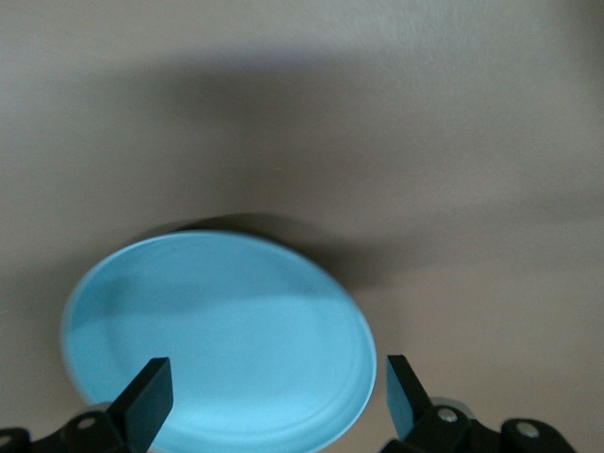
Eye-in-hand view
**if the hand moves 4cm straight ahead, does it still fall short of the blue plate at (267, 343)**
yep

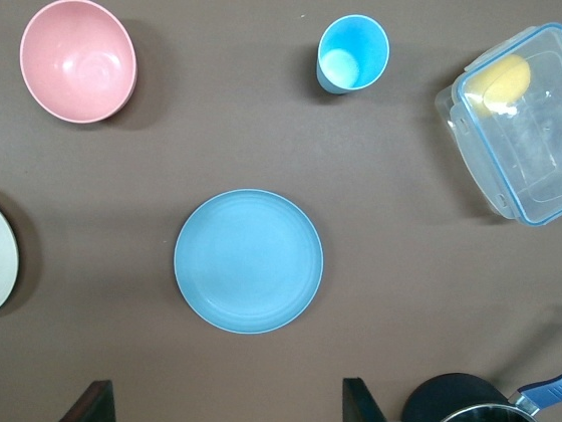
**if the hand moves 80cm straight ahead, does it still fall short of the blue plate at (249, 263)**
nope

